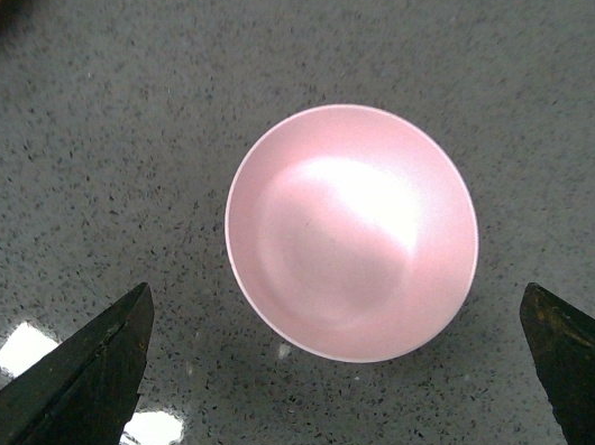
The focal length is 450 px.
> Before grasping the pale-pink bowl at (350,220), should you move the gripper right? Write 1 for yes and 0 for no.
1
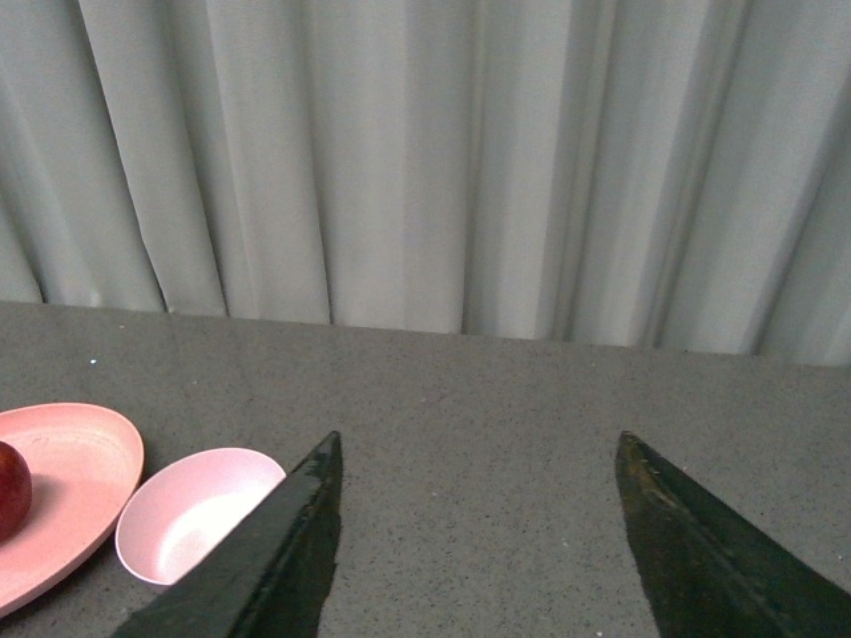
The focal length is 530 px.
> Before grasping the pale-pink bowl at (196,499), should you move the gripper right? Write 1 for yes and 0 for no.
0
